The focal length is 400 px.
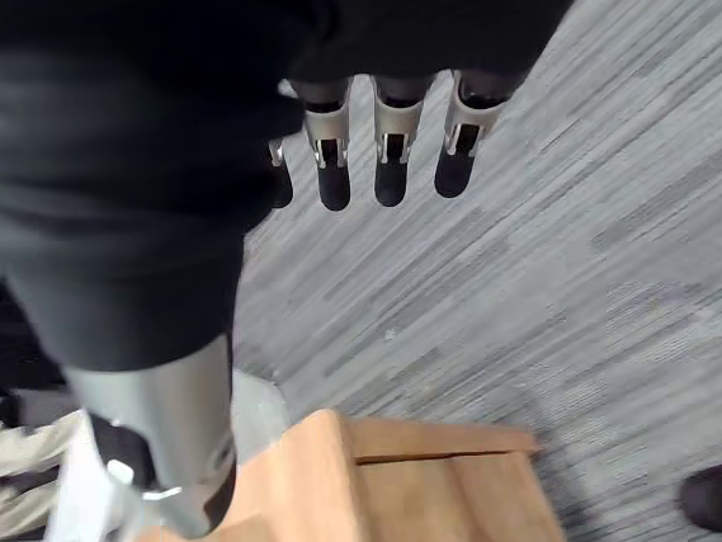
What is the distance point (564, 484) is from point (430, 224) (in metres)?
0.477

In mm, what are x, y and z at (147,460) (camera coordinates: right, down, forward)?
(-46, 41, 84)

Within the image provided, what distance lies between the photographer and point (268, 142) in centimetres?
6.4

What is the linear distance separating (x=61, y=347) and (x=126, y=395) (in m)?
0.015

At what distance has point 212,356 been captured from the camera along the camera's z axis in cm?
8.0

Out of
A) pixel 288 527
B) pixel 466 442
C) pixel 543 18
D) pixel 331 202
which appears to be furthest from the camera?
pixel 466 442

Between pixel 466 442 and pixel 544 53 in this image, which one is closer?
pixel 466 442

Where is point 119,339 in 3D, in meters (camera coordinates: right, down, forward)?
(-0.042, 0.012, 0.068)

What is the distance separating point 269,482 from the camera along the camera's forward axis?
11.96 inches

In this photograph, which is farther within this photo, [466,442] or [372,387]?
[372,387]

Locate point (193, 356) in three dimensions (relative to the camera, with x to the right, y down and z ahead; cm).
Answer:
(-3.3, 1.7, 7.7)

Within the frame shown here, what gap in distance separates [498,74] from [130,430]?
0.111 m

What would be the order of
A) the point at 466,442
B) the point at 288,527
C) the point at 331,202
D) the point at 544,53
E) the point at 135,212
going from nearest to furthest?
the point at 135,212 < the point at 331,202 < the point at 288,527 < the point at 466,442 < the point at 544,53

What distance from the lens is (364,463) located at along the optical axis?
30.6 centimetres

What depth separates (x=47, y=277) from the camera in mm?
61

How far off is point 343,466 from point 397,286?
546mm

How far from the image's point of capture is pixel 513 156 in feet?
2.398

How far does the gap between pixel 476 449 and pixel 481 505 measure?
0.067m

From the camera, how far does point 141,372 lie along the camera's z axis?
7.3cm

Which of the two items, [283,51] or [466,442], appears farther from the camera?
[466,442]

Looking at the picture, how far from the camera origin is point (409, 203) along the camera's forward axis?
0.842m

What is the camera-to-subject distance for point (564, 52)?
28.53 inches

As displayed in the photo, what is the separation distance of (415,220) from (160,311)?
0.779 m
